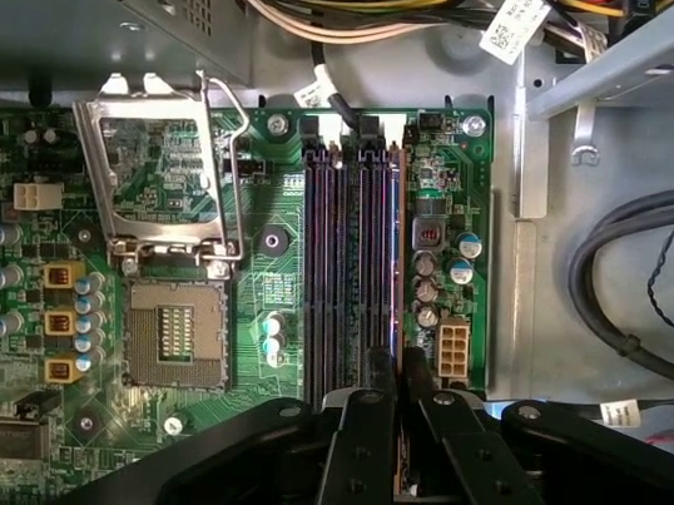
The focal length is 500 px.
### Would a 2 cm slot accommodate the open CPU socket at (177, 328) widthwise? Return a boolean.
False

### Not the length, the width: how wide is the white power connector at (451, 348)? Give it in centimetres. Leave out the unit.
1.1

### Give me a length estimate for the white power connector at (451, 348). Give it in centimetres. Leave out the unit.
2.2

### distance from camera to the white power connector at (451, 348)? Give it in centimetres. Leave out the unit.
17.2

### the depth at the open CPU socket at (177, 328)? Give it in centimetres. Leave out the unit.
18.9

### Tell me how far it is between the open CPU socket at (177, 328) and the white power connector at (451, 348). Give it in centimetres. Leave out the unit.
10.4

